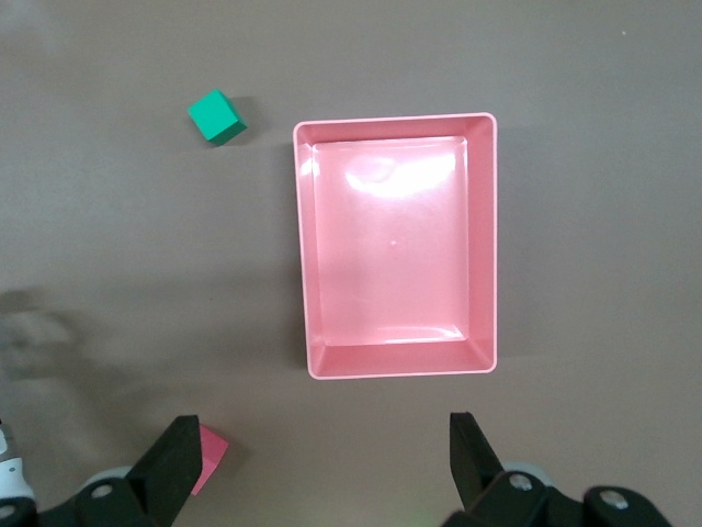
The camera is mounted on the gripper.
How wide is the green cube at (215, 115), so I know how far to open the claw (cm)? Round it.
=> About 5 centimeters, judging by the image.
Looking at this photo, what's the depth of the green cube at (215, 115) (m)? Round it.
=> Estimated at 0.55 meters.
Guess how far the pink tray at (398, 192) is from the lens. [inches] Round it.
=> Roughly 24 inches from the viewpoint.
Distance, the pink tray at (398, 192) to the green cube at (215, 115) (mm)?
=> I get 267 millimeters.
